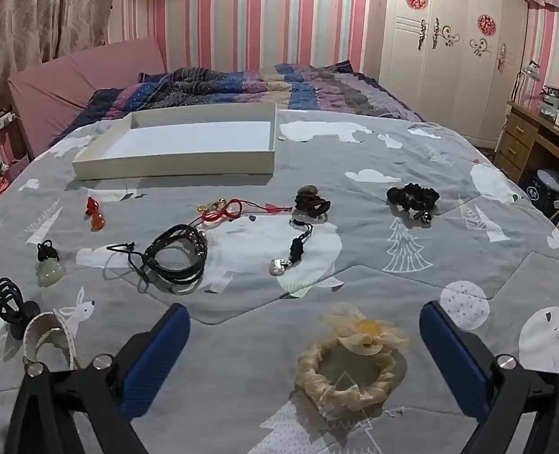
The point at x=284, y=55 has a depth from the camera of 8ft.
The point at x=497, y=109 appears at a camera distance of 7ft.
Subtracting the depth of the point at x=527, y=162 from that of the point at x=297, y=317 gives -4ft.
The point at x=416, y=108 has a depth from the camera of 7ft.
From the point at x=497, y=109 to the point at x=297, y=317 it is 10ft.
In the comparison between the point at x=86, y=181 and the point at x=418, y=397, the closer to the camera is the point at x=418, y=397.
